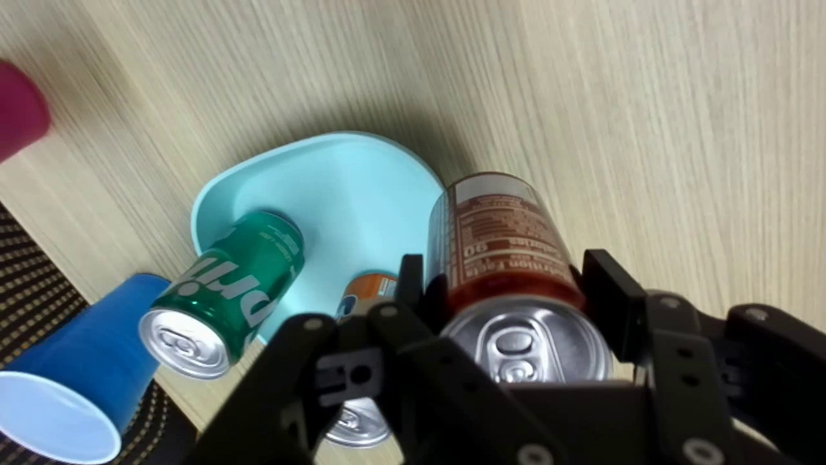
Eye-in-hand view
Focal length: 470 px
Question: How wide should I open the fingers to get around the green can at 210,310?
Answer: 53 mm

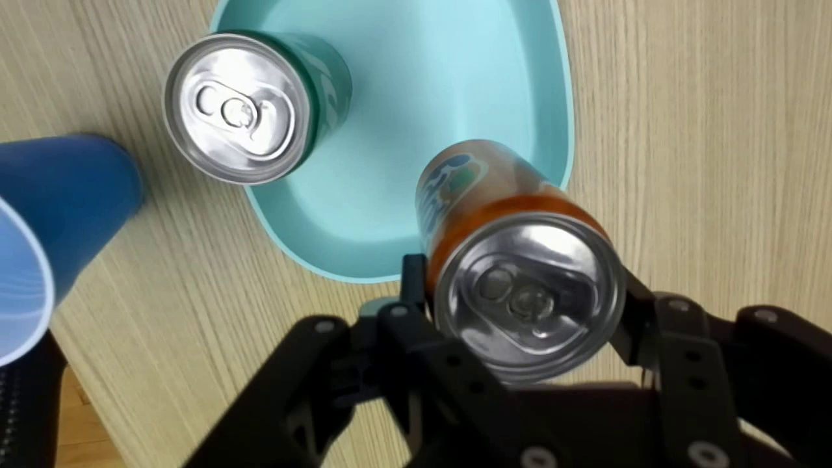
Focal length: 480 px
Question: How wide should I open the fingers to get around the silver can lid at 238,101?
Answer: 52 mm

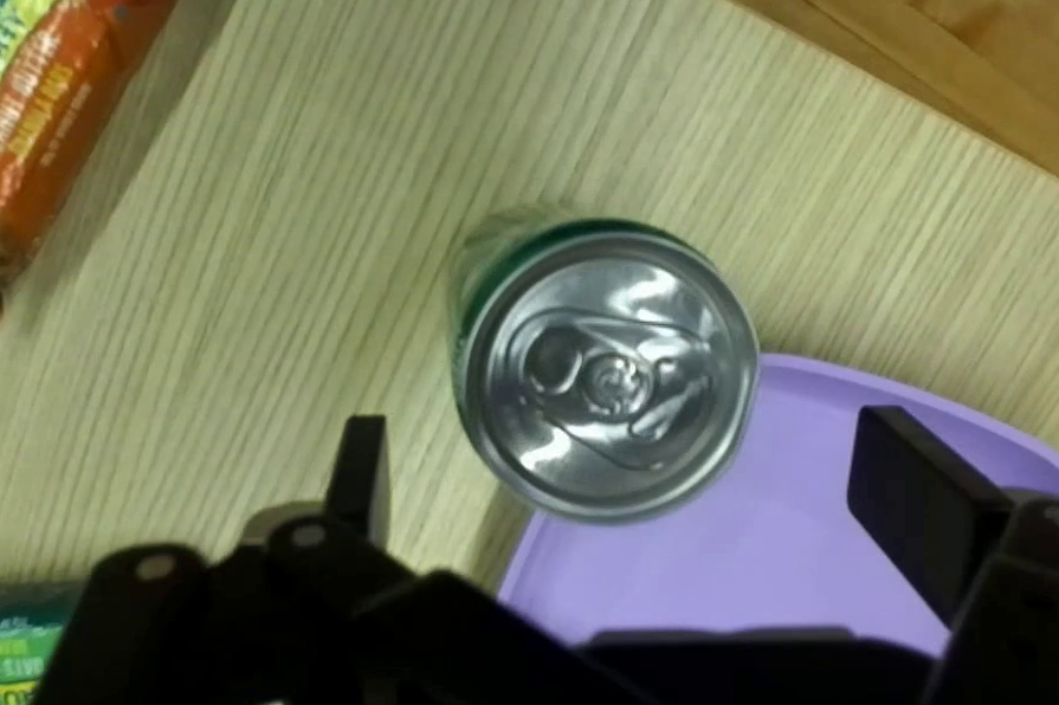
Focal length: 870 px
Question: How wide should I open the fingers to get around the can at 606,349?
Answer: 54 mm

